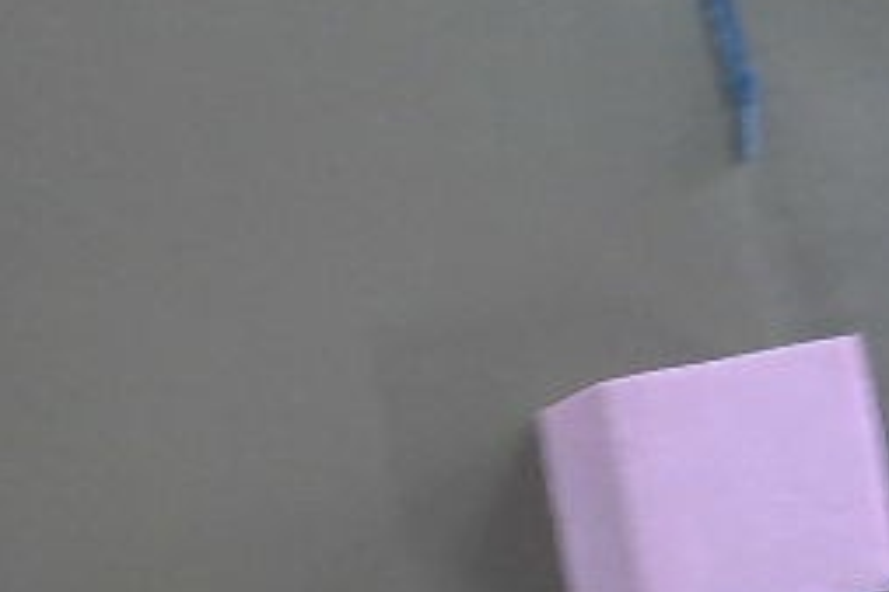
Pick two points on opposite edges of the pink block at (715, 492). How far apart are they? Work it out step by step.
True span ≈ 7.9 cm
Opposite edges: (557, 522), (887, 460)
Apparent span = √((887 - 557)² + (522 - 460)²) = 336 px
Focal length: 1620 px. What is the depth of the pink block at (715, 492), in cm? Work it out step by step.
Distance from the camera = focal length × true span / apparent span = 1620 × 7.9 / 336 = 38.1 cm
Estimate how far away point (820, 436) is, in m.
0.373
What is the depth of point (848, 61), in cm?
44.6
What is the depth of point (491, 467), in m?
0.423
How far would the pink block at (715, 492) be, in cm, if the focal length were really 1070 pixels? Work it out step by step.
Distance from the camera = focal length × true span / apparent span = 1070 × 7.9 / 336 = 25.2 cm
